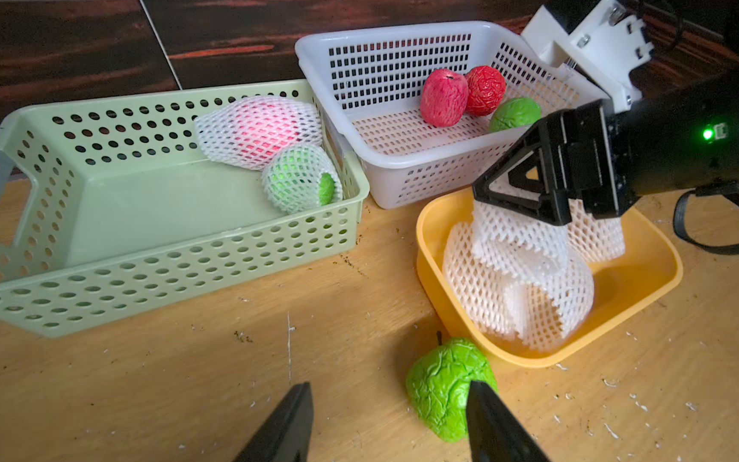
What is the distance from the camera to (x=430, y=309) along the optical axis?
0.285 metres

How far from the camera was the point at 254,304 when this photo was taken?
0.912ft

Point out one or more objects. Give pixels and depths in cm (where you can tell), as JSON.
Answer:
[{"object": "yellow tray", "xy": [425, 241]}, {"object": "green basket", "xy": [142, 281], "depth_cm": 23.3}, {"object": "tray-side bare green apple", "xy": [439, 378], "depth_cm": 19.0}]

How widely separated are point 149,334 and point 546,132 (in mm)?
339

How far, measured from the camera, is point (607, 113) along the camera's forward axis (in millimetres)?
154

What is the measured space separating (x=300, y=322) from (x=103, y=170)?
0.949 feet

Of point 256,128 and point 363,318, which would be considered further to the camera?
point 256,128

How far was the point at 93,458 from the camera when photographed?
209 mm

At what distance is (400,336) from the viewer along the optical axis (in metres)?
0.268

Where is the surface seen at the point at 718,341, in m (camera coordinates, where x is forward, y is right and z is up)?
(0.282, 0.371, -0.110)

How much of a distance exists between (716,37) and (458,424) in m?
0.659

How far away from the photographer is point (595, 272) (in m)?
0.315

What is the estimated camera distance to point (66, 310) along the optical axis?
0.758 ft

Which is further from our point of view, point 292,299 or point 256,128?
point 256,128

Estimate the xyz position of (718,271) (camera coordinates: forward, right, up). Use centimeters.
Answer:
(33.4, 43.7, -4.8)

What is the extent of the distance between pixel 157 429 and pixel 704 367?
1.615ft

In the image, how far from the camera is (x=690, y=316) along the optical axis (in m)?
0.297

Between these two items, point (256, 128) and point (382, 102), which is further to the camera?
point (382, 102)
